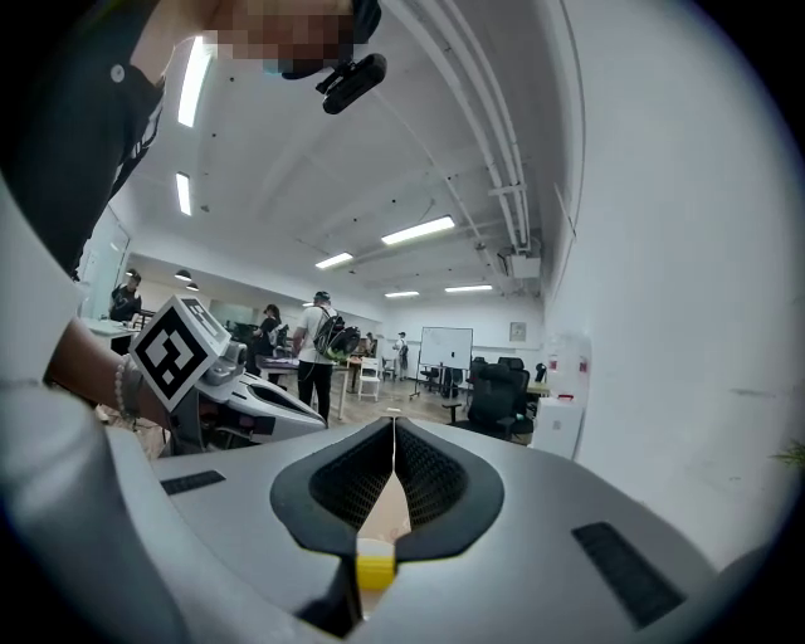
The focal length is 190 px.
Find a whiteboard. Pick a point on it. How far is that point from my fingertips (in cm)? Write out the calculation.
Where the fingertips would meet: pixel (390, 409), depth ≈ 10.7 cm
Whiteboard: pixel (448, 347), depth ≈ 412.2 cm
Ahead = object depth - fingertip depth = 412.2 - 10.7 = 401.5 cm
Right of the fingertips ≈ 104.7 cm
Down from the fingertips ≈ 56.3 cm
Total distance = sqrt(ahead^2 + right^2 + down^2) = sqrt(401.5^2 + 104.7^2 + 56.3^2) = 418.7 cm
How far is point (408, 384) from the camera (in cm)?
515.5
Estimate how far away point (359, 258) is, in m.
4.998
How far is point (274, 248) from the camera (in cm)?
469.6
